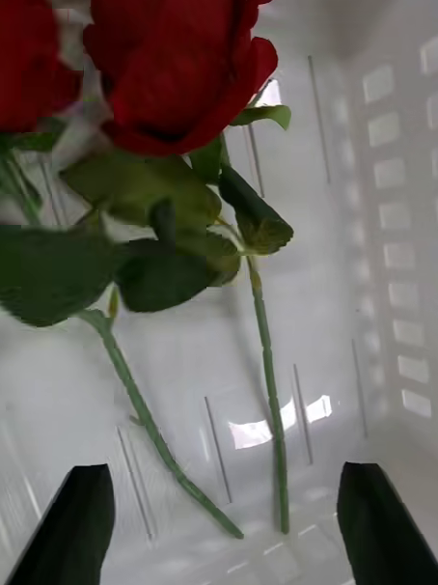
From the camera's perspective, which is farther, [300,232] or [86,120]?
[300,232]

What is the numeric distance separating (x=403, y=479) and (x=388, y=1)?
28.4 centimetres

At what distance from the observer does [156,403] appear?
0.210 m

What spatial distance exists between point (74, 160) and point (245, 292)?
113 mm

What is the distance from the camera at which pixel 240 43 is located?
130mm

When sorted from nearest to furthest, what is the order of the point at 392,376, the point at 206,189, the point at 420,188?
the point at 206,189
the point at 420,188
the point at 392,376

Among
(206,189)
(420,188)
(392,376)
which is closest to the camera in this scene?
(206,189)

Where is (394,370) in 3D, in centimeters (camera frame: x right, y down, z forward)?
(11.9, 5.3, 25.7)

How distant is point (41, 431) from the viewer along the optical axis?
0.193 m

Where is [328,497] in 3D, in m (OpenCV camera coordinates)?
(0.074, 0.140, 0.258)

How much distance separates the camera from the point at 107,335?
0.641 feet

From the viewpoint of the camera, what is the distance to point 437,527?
22.8 cm

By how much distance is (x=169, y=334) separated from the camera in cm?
20.8

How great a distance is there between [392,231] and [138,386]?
174 millimetres

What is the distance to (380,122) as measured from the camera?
0.706 ft

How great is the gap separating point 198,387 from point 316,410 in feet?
0.284

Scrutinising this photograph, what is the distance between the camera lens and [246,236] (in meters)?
0.170

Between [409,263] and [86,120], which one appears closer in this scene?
[86,120]

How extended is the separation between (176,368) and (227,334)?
3.5 cm

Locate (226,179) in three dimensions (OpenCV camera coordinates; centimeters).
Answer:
(0.3, -5.2, 17.4)

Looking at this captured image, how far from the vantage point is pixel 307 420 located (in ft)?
0.814

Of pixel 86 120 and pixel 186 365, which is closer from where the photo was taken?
pixel 86 120
